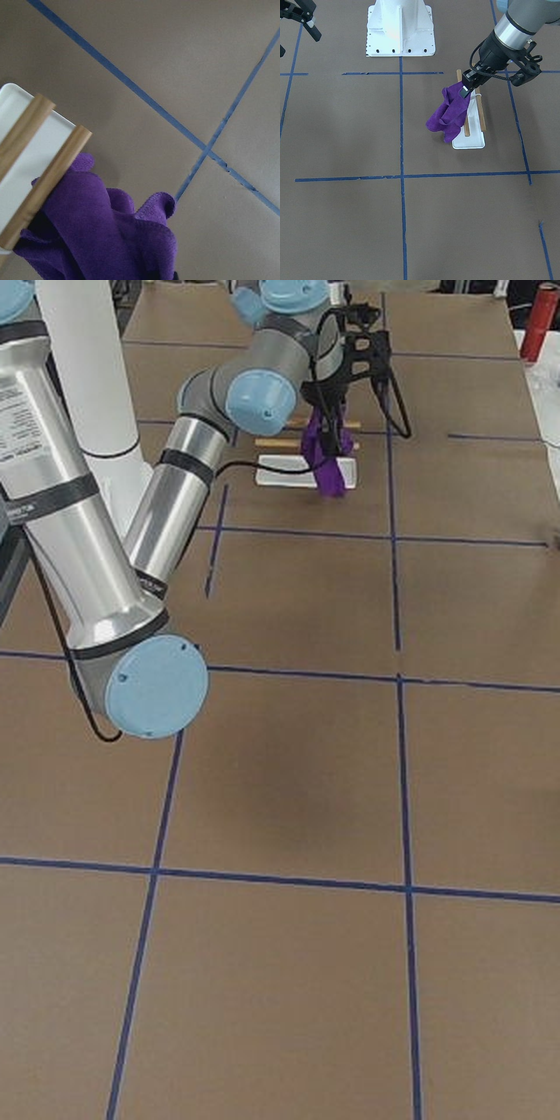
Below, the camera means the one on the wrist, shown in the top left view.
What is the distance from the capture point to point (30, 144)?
32.3 centimetres

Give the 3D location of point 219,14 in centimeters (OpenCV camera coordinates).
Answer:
(11.8, -18.7, 40.3)

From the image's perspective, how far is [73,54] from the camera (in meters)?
0.330

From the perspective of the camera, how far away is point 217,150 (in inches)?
17.08

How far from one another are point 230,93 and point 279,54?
0.122 metres

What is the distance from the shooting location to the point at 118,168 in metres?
0.371

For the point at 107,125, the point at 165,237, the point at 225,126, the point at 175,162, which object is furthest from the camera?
the point at 225,126

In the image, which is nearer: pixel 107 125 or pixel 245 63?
pixel 107 125

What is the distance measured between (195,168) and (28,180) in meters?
0.240

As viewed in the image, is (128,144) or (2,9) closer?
(2,9)

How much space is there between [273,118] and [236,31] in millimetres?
164

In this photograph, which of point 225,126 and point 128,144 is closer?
point 128,144

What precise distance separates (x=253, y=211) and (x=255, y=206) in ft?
0.034

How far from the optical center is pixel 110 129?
1.181 ft

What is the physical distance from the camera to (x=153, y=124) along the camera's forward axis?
1.258ft

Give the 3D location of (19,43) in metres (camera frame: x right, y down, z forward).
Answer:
(-0.136, -0.108, 0.306)

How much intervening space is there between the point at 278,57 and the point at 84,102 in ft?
1.119

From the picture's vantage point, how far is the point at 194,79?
1.315 ft

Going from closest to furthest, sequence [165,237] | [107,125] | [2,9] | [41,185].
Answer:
[165,237] < [41,185] < [2,9] < [107,125]

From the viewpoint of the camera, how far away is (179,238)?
0.426 meters

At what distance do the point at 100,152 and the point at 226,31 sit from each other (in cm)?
26.4

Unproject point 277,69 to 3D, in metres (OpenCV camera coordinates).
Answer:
(0.237, -0.121, 0.463)

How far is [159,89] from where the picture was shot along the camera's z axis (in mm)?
381
